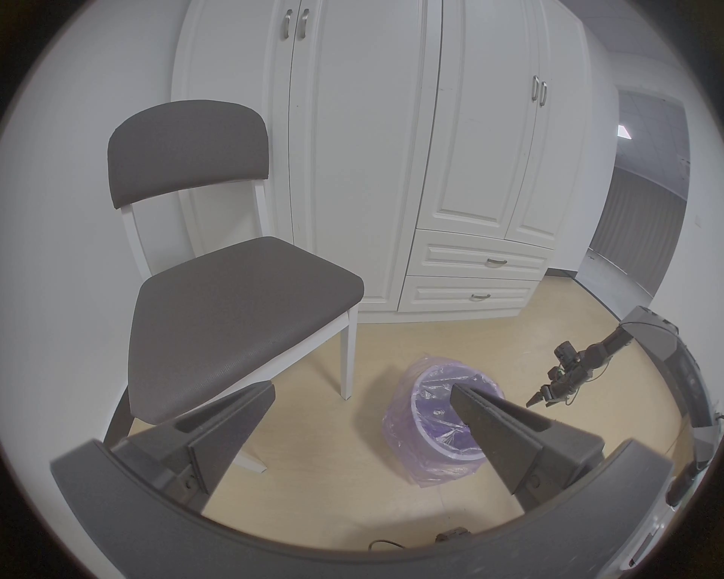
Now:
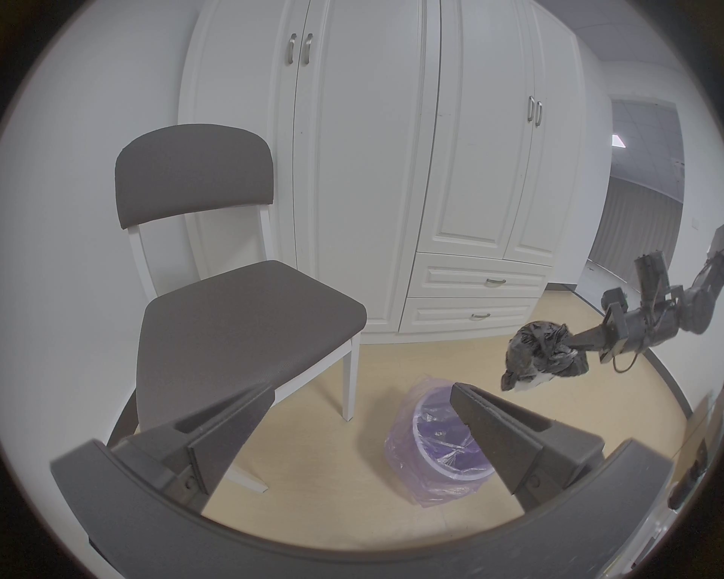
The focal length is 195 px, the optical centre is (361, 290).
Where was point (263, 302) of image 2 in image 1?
[258, 275]
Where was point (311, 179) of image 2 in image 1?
[308, 153]
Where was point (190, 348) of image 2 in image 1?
[183, 323]
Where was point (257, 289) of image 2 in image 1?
[252, 264]
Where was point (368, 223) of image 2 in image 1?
[367, 198]
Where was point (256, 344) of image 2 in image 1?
[249, 316]
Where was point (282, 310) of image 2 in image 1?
[277, 283]
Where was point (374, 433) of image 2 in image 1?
[372, 412]
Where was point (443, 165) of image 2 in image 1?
[444, 139]
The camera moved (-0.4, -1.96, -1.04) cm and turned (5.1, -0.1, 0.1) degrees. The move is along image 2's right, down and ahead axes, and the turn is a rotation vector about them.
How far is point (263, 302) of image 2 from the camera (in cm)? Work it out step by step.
In image 1: (258, 275)
Lens distortion: too large to triangulate
Depth ≈ 34.6 cm
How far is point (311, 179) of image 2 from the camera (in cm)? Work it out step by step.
In image 1: (308, 153)
Lens distortion: too large to triangulate
Depth ≈ 50.4 cm
